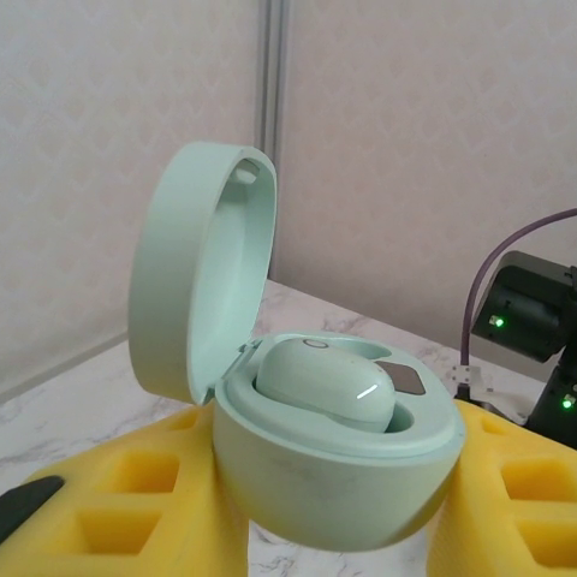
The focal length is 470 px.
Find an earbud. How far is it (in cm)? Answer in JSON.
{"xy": [304, 373], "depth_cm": 7.7}
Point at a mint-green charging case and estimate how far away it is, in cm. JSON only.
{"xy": [328, 486], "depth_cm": 6.7}
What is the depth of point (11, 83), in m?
0.456
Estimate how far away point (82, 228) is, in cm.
57.7
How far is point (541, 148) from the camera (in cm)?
63.2
